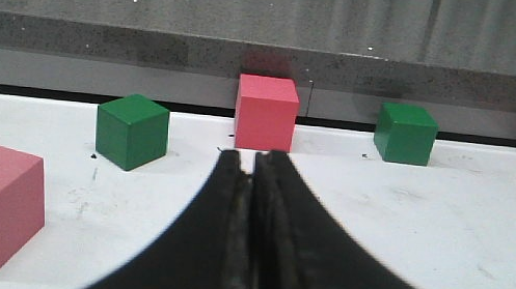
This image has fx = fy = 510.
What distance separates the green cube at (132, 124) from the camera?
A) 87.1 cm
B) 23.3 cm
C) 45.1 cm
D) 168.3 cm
C)
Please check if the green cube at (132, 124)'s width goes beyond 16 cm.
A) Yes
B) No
B)
